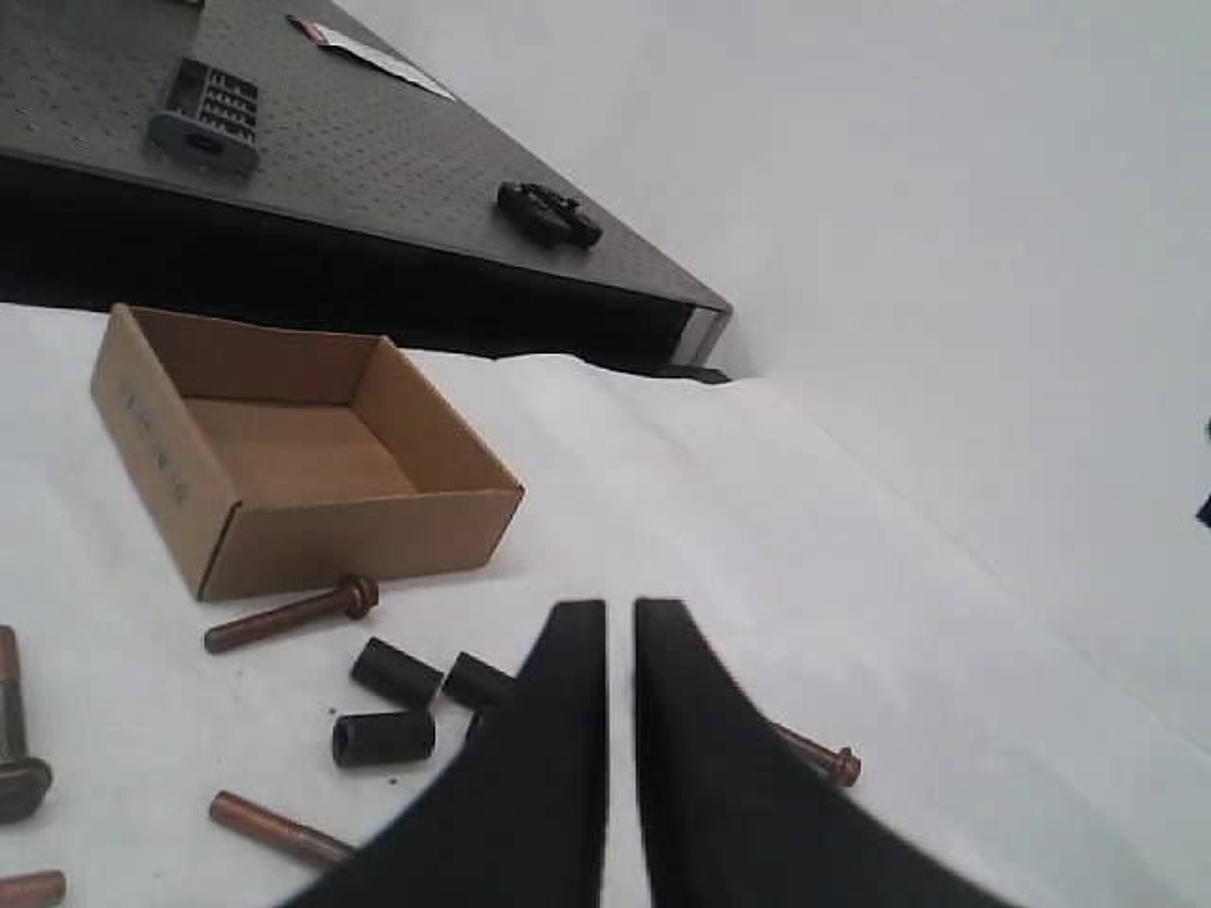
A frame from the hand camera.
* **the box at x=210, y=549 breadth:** 182 millimeters
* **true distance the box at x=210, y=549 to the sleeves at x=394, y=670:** 84 millimeters
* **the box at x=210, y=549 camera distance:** 361 millimeters
